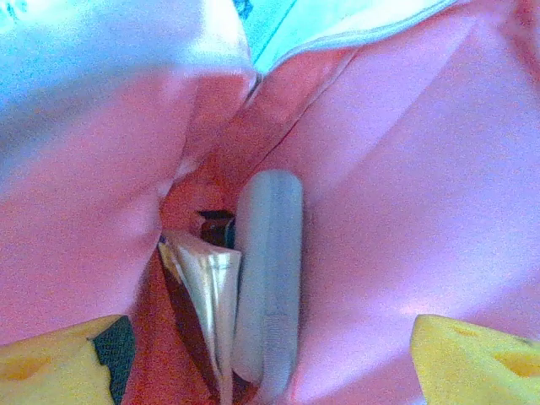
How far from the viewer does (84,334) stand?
7.9cm

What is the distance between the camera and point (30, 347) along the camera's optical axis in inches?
2.88

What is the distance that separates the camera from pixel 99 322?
85 millimetres

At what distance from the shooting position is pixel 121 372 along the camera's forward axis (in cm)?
8.8

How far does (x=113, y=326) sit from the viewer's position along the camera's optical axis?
0.276 ft

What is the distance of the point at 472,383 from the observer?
67mm

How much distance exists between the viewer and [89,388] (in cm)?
7.4

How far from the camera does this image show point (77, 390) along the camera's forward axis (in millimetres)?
70

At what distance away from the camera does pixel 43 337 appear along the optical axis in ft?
0.253

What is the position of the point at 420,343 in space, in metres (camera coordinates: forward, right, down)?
(0.090, 0.041, 0.038)

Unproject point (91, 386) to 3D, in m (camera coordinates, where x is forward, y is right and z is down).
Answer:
(0.075, -0.041, 0.041)
